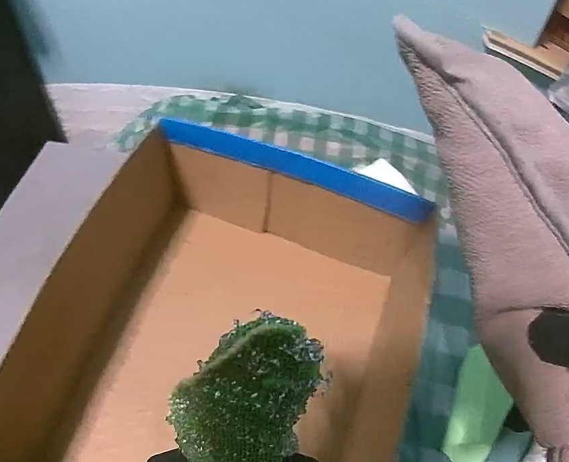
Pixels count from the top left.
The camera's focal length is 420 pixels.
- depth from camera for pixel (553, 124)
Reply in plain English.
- Roughly 0.111 m from the viewpoint.
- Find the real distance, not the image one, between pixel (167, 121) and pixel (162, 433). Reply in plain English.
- About 0.246 m apart.
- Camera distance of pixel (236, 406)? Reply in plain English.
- It's about 0.071 m away.
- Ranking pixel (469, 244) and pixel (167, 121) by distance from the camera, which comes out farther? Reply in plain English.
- Pixel (167, 121), I'd say.
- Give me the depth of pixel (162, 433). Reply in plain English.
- About 0.279 m.
